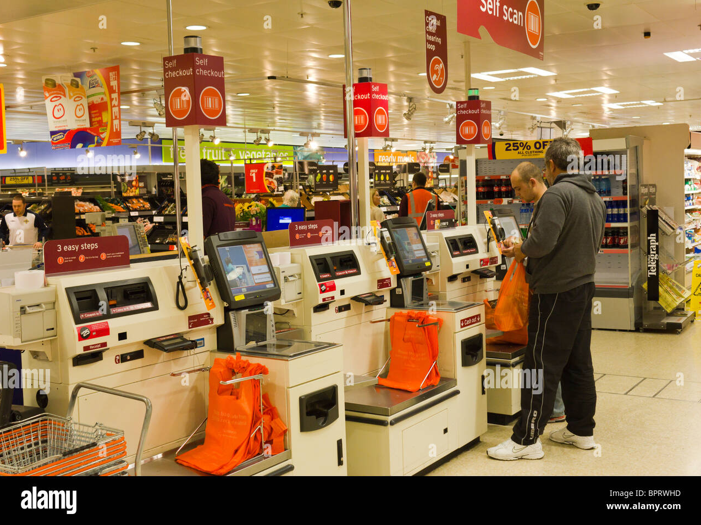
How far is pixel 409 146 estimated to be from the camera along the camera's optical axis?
103 feet

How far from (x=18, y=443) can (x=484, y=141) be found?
177 inches

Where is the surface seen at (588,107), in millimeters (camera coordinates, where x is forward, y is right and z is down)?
(18201, 6173, -4037)

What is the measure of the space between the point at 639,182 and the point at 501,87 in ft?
20.3

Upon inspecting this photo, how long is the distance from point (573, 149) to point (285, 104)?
11.9 metres

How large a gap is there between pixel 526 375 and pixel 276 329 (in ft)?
5.00

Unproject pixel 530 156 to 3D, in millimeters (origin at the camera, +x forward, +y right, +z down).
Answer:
(8944, 2303, -1352)

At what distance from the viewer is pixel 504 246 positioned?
4.84m

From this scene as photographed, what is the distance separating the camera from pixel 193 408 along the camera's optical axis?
3403mm

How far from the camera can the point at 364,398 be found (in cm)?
401

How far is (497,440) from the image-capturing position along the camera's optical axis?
4.75 metres

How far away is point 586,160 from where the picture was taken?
8.31 m

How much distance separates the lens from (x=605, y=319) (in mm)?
8444

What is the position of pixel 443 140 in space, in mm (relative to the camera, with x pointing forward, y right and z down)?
(27592, 3683, -4798)

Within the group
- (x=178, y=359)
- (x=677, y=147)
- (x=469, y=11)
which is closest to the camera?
(x=178, y=359)

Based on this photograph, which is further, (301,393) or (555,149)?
(555,149)

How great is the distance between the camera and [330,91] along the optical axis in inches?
538

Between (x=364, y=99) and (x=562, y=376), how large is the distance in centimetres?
229

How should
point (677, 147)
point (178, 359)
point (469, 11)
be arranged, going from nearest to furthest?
point (178, 359) < point (469, 11) < point (677, 147)

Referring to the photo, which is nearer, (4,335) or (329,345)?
(4,335)

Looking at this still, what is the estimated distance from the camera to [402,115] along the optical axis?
18.9 metres

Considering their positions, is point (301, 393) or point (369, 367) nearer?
point (301, 393)

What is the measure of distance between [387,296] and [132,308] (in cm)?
198
